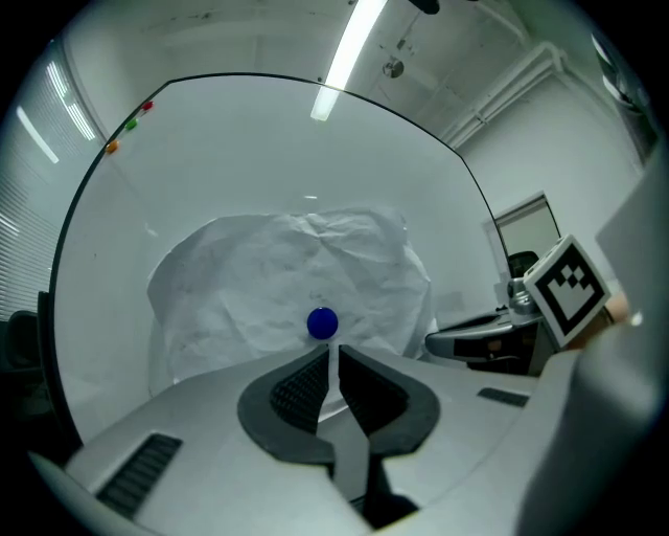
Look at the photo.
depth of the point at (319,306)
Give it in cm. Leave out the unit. 14.7
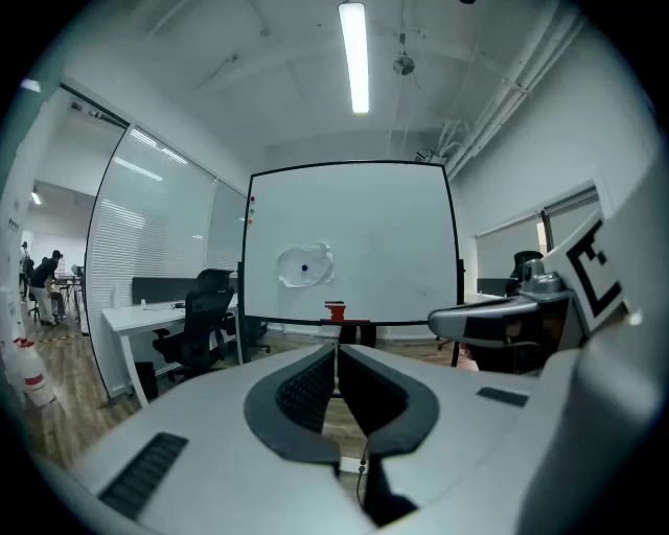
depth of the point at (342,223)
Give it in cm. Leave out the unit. 79.2
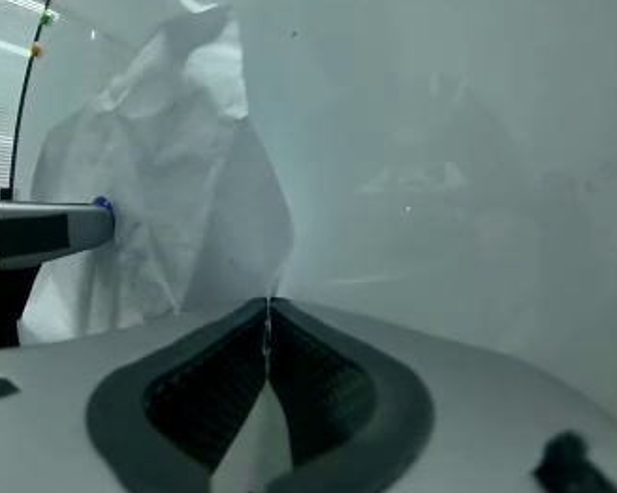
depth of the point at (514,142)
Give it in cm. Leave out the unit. 8.1
